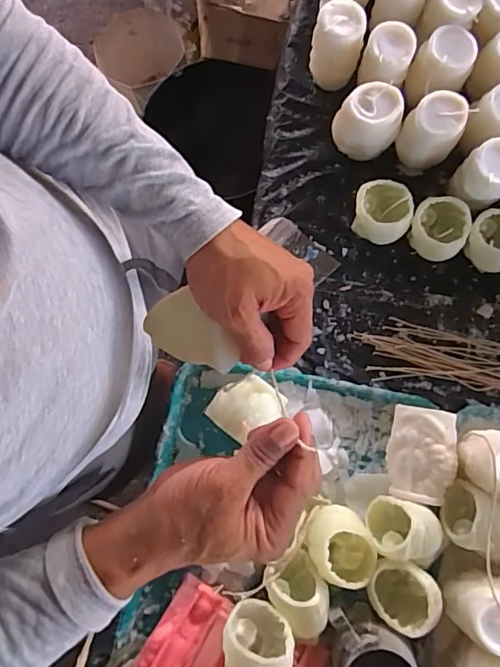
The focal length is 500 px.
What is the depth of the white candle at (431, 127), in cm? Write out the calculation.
Edge pixels: (457, 93), (406, 170)
Actual span ≈ 11.9 cm
Span in pixels = √((457 - 406)² + (170 - 93)²) = 92 px
Depth = focal length · actual span / span in pixels = 500 · 11.9 / 92 = 64.7 cm
